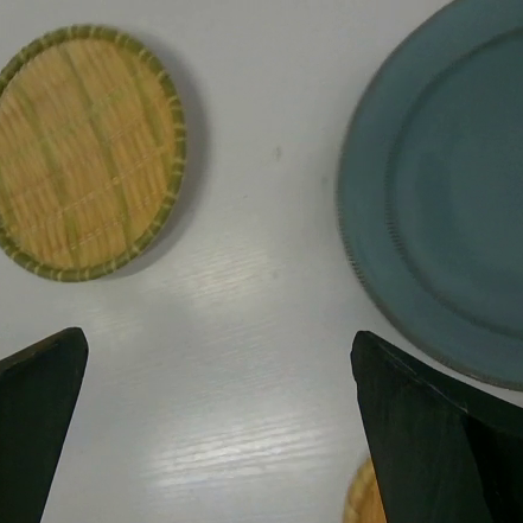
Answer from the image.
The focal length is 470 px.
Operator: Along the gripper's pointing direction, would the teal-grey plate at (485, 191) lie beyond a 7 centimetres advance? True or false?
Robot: True.
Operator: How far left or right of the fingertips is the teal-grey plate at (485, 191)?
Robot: Right: 14 centimetres.
